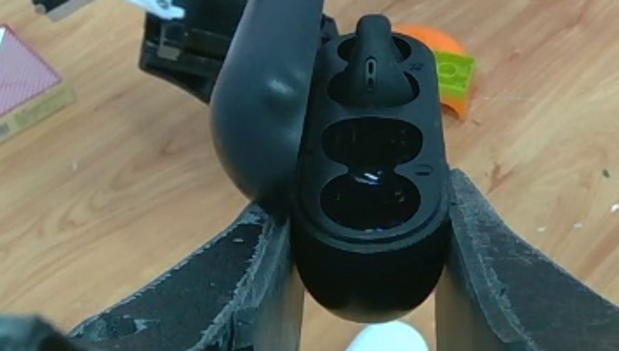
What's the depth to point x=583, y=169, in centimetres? 45.0 centimetres
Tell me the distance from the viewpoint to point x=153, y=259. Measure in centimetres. 44.5 centimetres
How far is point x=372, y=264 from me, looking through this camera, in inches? 4.1 inches
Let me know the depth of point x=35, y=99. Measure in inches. 20.3 inches
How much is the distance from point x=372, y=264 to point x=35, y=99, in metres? 0.457 metres
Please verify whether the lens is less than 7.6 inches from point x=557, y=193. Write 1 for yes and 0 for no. 0
